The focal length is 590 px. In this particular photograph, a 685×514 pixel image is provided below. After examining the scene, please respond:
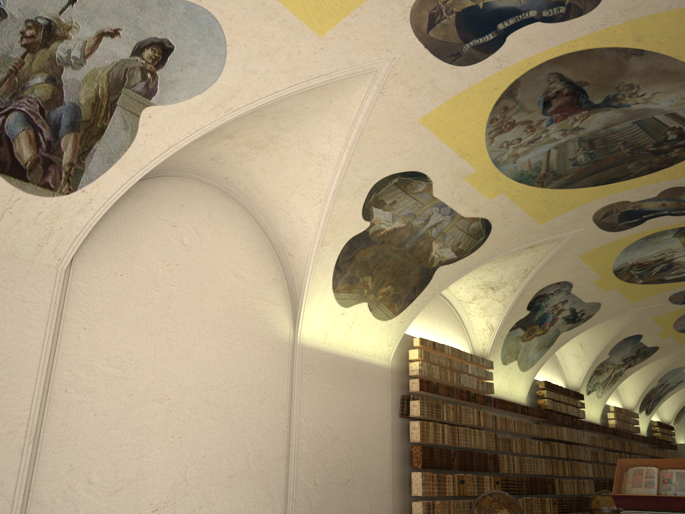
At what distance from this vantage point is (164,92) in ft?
26.0

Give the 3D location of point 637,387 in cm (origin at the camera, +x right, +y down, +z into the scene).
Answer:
(1412, 569, 2836)

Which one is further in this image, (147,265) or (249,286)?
(249,286)

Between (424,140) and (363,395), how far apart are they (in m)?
5.63

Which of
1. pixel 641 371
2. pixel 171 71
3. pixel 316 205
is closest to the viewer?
pixel 171 71

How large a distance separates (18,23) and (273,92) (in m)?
3.26

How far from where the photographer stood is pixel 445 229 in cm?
1270

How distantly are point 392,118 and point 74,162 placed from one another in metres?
4.83

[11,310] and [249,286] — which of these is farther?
[249,286]

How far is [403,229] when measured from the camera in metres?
12.1

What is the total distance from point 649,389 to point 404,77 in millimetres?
25744

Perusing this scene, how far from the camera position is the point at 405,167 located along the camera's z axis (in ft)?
35.2

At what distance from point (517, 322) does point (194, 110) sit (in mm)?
12104

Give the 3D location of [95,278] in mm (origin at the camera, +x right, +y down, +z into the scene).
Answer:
(-3553, 133, 8548)

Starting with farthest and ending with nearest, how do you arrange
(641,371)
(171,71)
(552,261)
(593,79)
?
(641,371) > (552,261) > (593,79) > (171,71)

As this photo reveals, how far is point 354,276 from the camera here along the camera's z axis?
1218 centimetres

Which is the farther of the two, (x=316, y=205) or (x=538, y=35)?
(x=316, y=205)

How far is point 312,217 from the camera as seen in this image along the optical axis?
35.9ft

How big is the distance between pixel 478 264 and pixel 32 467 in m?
10.2

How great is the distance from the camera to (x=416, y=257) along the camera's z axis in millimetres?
12944

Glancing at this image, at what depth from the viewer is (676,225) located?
47.0 ft

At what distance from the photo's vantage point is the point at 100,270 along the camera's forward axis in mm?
8619

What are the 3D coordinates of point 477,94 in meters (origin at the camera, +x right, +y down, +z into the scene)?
(2.16, -2.79, 9.49)
